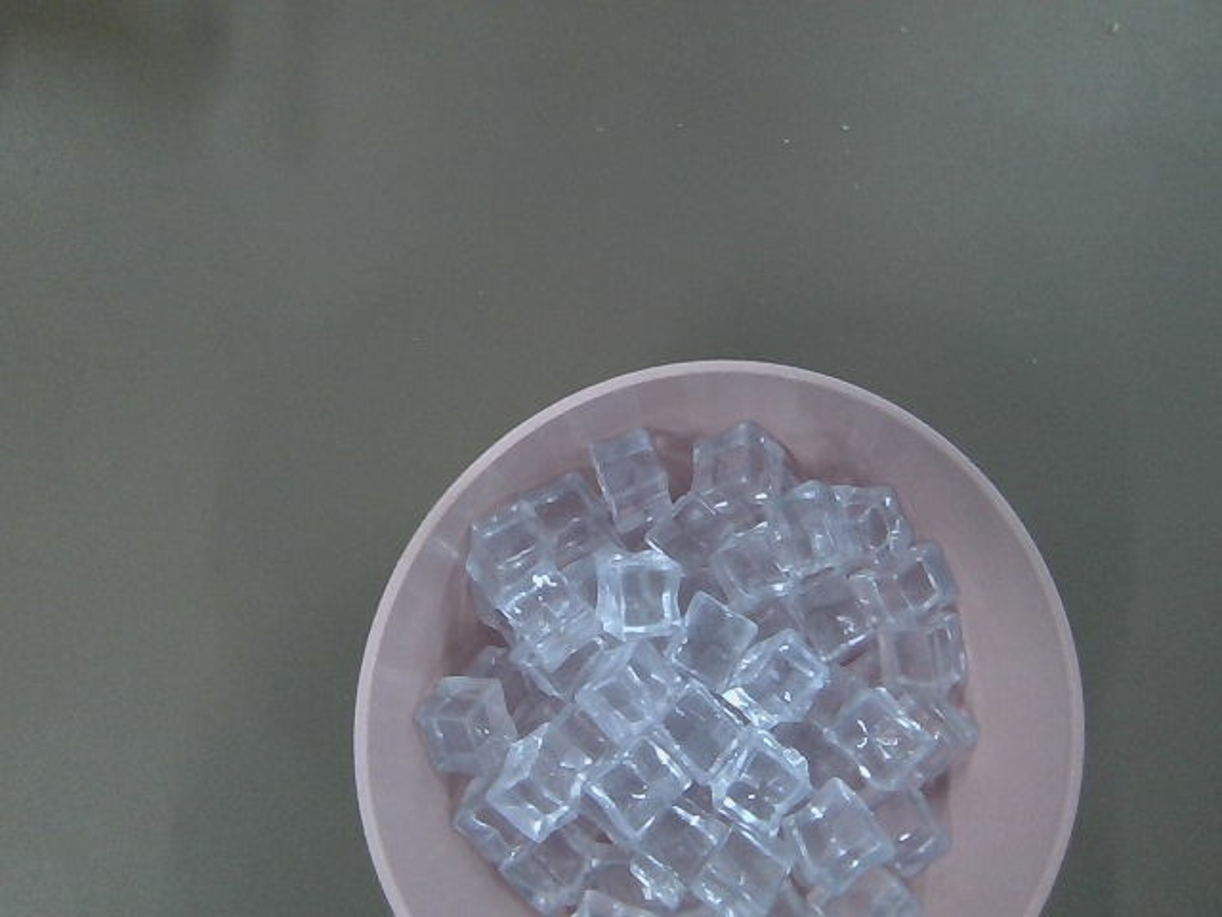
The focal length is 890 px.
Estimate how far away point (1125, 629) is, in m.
0.347
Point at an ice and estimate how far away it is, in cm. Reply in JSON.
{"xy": [464, 721], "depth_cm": 26.7}
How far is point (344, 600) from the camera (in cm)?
32.5
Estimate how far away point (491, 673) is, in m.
0.281
